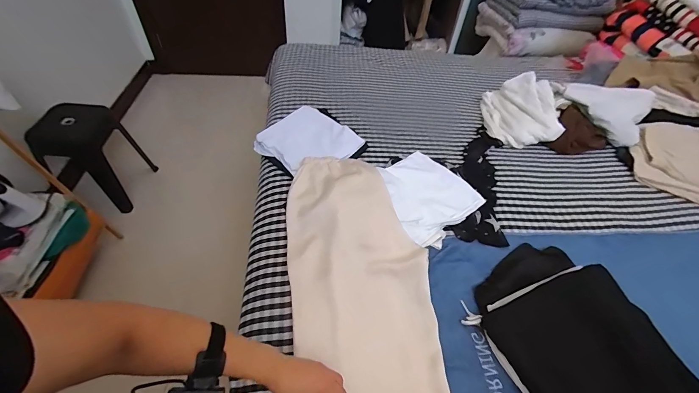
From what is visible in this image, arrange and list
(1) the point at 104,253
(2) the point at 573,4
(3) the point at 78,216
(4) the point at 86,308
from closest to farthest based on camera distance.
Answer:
1. (4) the point at 86,308
2. (3) the point at 78,216
3. (1) the point at 104,253
4. (2) the point at 573,4

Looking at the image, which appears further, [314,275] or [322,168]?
[322,168]

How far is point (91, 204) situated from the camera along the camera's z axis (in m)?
1.51

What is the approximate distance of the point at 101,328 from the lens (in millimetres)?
328

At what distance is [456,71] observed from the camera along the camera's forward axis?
5.087ft

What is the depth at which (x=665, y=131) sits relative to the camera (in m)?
1.13

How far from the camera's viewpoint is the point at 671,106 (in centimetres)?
117.5

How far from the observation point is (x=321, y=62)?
143.3 cm

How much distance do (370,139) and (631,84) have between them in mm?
1090

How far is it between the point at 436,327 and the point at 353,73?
1.15 metres

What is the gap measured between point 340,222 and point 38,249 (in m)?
1.20

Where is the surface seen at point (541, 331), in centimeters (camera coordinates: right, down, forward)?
(38.5, 27.2, 63.7)

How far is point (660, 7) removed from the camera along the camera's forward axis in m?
1.40

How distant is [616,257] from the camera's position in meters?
0.82

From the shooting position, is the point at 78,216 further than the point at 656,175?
Yes

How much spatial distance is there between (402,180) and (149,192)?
1.38 meters

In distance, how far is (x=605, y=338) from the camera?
1.981 ft

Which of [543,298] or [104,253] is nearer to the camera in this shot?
[543,298]

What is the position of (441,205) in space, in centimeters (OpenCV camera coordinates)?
(25.1, 2.5, 86.3)

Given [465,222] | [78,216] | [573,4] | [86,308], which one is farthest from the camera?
[573,4]

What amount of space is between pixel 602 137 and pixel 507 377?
3.214ft

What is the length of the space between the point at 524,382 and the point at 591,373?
0.12 m

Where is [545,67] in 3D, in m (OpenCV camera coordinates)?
(1.019, -0.670, 1.653)
